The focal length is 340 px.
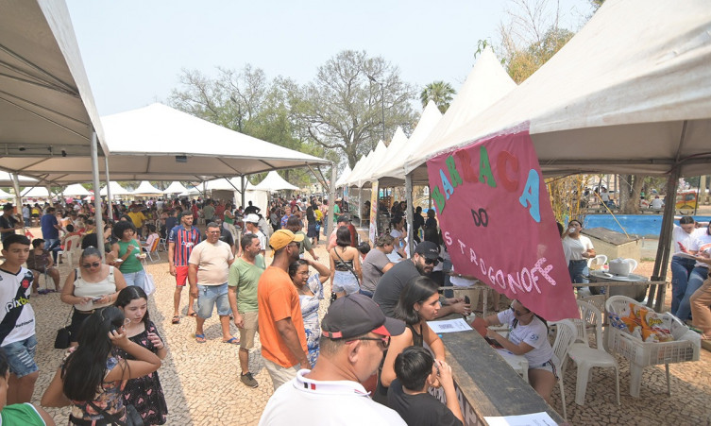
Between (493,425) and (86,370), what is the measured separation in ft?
7.85

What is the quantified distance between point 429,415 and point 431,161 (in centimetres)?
305

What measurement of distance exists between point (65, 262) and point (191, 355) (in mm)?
8025

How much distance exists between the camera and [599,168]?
550 cm

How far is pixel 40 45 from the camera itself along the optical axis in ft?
7.07

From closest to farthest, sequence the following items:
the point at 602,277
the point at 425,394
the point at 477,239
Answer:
the point at 425,394 < the point at 477,239 < the point at 602,277

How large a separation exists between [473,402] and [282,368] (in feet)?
4.60

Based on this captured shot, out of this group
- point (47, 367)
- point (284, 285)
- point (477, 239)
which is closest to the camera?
point (284, 285)

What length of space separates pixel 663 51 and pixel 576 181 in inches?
393

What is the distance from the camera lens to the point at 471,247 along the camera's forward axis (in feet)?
11.1

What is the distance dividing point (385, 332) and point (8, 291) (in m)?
3.55

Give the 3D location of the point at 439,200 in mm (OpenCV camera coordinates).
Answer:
(1023, -149, 4117)

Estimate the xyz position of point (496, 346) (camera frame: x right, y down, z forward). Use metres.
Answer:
(1.48, 1.40, 3.56)

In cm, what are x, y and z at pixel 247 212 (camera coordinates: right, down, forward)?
(-274, -2, 860)

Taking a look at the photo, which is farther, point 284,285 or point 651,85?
point 284,285

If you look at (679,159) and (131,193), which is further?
(131,193)

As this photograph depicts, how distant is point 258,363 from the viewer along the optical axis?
455cm

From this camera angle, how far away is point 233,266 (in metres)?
3.94

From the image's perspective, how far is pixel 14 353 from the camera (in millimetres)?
3000

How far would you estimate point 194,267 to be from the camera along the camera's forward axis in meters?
4.86

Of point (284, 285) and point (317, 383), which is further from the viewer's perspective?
point (284, 285)

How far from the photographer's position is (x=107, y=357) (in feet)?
6.57

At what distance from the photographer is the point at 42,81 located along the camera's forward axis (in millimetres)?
2764
